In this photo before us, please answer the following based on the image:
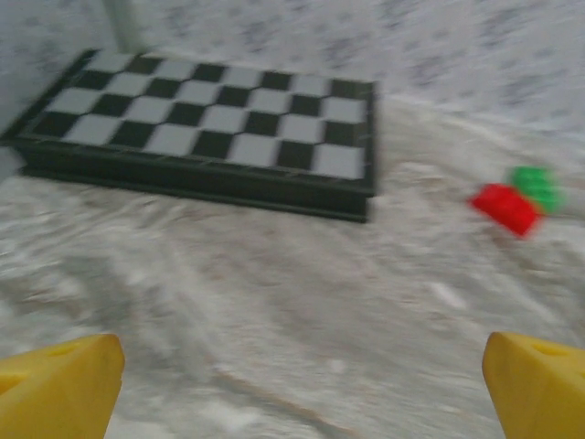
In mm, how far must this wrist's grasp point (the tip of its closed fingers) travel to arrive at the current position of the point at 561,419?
55

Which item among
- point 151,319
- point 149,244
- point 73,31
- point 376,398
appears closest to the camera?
point 376,398

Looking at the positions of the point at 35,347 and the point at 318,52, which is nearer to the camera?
the point at 35,347

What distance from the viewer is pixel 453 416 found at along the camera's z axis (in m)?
0.247

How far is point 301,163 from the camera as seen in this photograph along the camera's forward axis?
13.10 inches

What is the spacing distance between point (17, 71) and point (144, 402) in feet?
1.280

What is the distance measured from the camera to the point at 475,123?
1.492 feet

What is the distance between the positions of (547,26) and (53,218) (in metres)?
0.544

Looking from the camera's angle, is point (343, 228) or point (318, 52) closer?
point (343, 228)

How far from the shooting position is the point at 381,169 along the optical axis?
39.2 cm

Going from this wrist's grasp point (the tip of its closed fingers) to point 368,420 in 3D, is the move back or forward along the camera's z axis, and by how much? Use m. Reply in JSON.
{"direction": "forward", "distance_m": 0.150}

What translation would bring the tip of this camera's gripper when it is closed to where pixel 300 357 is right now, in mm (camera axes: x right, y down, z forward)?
(1, 67, 173)

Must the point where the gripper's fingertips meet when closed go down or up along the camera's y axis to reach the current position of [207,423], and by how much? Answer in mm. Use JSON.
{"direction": "down", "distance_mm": 101}

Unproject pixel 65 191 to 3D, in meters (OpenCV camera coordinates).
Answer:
(-0.229, -0.028, 0.351)

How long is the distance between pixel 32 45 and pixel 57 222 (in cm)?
23.2

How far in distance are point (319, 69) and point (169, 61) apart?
19.8 centimetres

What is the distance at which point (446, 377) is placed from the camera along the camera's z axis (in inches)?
10.35

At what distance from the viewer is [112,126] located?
352mm

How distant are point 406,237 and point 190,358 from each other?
214 millimetres

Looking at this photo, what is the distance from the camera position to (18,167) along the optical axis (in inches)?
14.57

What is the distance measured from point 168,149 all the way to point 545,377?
1.080ft

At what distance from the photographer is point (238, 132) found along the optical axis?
35.5 cm

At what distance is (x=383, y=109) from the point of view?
0.462 metres

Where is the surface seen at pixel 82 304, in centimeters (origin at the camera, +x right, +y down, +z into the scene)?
(-17.0, 6.7, 28.2)

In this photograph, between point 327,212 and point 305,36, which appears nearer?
point 327,212

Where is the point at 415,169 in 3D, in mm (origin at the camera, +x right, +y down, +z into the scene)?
(131, -56, 396)

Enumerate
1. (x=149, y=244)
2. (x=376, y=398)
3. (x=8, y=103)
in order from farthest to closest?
(x=8, y=103), (x=149, y=244), (x=376, y=398)
